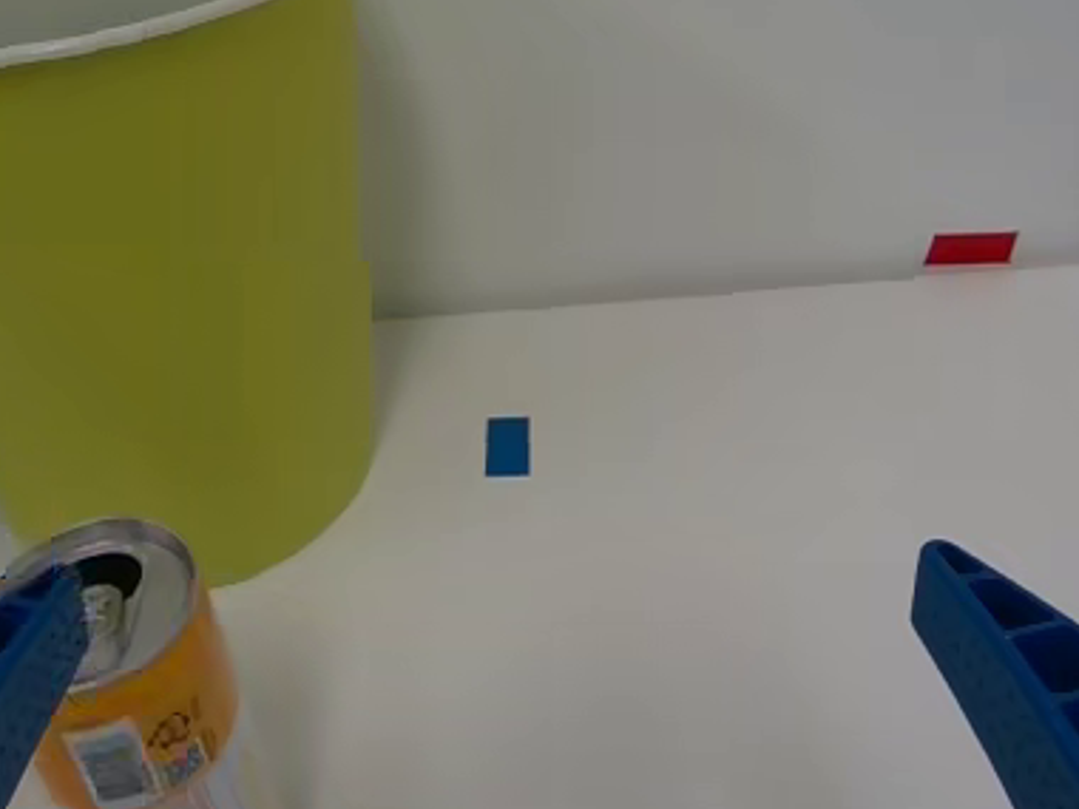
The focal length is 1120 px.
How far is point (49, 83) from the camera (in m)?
0.298
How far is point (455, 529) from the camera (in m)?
0.447
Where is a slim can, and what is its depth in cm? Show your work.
Pixel: (151, 762)
Endpoints: (45, 788), (244, 720)
Span in the image = √((244 - 45)² + (788 - 720)²) = 210 px
Physical span ≈ 4.7 cm
Depth = focal length · physical span / span in the image = 1120 · 4.7 / 210 = 25.1 cm
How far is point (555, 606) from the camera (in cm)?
40.9
